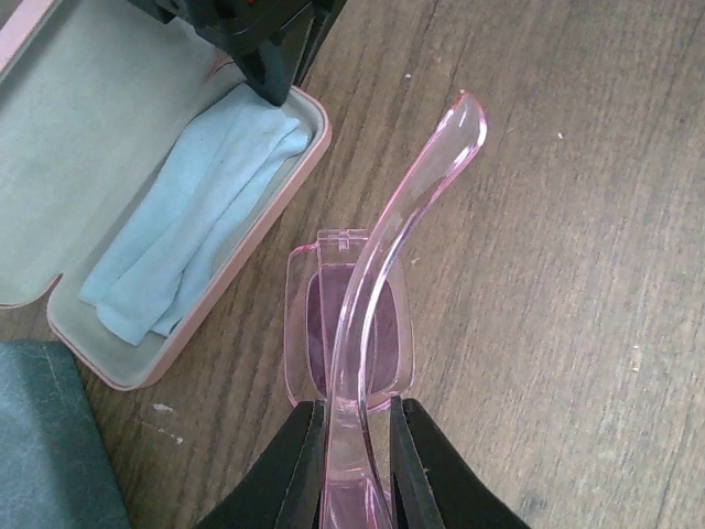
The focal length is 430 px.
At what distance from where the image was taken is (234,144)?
202 mm

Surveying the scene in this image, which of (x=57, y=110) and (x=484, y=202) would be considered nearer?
(x=57, y=110)

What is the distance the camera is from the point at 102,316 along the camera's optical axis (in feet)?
0.69

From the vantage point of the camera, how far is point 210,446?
207mm

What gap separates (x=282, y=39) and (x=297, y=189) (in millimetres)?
76

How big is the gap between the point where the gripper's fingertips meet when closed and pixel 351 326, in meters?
0.02

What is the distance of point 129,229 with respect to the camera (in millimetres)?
210

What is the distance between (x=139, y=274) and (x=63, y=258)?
1.41 inches

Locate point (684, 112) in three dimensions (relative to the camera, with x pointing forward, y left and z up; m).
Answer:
(0.186, -0.143, 0.068)

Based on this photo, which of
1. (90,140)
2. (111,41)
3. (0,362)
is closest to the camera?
(111,41)

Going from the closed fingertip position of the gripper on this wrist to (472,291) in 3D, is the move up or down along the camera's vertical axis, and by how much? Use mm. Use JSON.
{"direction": "up", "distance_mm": 24}

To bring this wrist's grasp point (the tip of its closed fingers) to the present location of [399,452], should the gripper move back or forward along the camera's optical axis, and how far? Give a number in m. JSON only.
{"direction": "back", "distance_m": 0.025}

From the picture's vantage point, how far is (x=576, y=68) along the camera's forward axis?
19.6 centimetres

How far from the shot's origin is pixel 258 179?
0.21 m

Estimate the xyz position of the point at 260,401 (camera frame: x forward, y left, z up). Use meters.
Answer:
(0.205, 0.046, -0.063)

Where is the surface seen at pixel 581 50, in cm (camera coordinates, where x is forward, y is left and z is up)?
(19.7, -10.3, 10.1)

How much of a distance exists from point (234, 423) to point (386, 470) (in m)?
0.16

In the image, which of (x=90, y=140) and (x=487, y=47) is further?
(x=487, y=47)

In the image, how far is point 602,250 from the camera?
0.19 metres

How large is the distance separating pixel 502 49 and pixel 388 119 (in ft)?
0.21

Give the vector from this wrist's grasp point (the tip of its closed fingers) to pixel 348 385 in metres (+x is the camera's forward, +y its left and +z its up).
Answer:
(0.014, 0.003, 0.005)

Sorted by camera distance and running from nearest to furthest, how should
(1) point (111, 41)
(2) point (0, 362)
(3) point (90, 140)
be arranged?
1. (1) point (111, 41)
2. (3) point (90, 140)
3. (2) point (0, 362)

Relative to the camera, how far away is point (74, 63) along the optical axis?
14.6cm

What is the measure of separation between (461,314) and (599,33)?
144mm

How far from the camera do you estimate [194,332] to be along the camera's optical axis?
20.9 cm

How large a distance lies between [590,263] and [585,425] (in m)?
0.07
